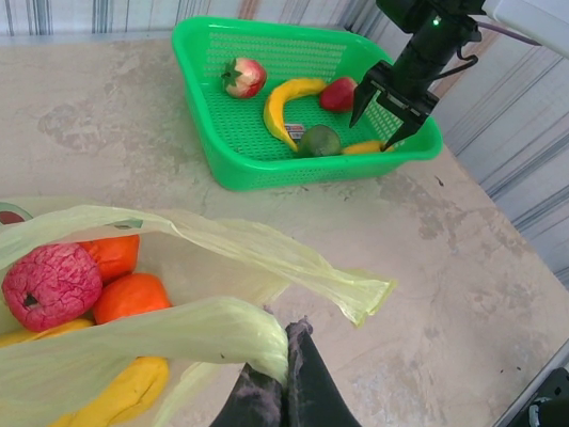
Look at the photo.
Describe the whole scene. A robot's black gripper holds the edge of a thin, pale yellow bag with colourful produce-like items inside. Behind it, another black gripper reaches into a green plastic basket of fruit-like items on a mottled beige surface. Striped curtain-like material hangs in the background.
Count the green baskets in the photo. There is one green basket.
Estimate, in the real 3D scene, the distance from point (x=309, y=214) to point (x=526, y=164). As the crow flies, point (x=309, y=214) to point (x=526, y=164) is 17.9 inches.
How far is point (x=66, y=96) located from the table at (x=419, y=267)? The vector from point (x=66, y=96) to the table at (x=419, y=267) has a length of 20.8 inches.
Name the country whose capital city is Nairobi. Kenya
Which is the more faraway one, point (x=553, y=176) or point (x=212, y=288)? From the camera's viewpoint, the farther of point (x=553, y=176) and point (x=212, y=288) is point (x=553, y=176).
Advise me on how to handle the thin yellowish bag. Grip its edge gently and pull slowly so that it doesn't tear or spill what's inside.
